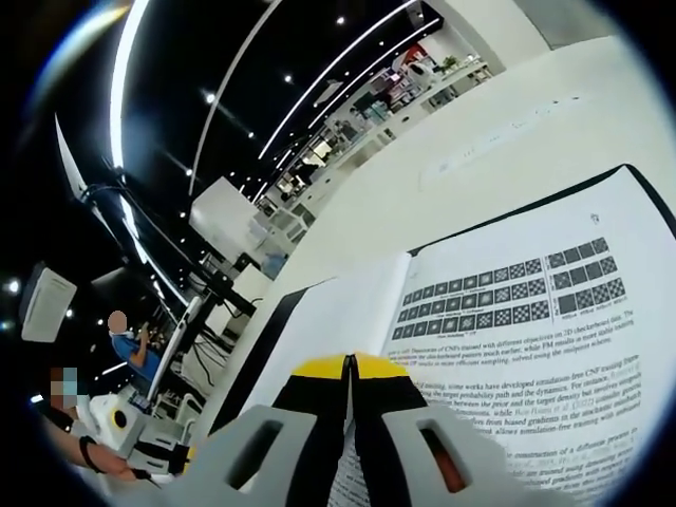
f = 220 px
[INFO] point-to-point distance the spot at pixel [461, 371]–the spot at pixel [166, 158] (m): 4.07
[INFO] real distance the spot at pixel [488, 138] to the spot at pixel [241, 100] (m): 4.35
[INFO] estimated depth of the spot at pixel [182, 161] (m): 2.81
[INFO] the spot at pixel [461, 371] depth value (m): 0.08
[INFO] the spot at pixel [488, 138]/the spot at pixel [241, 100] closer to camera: spot at pixel [488, 138]
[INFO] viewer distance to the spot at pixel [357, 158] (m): 2.61
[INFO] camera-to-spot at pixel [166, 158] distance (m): 2.42
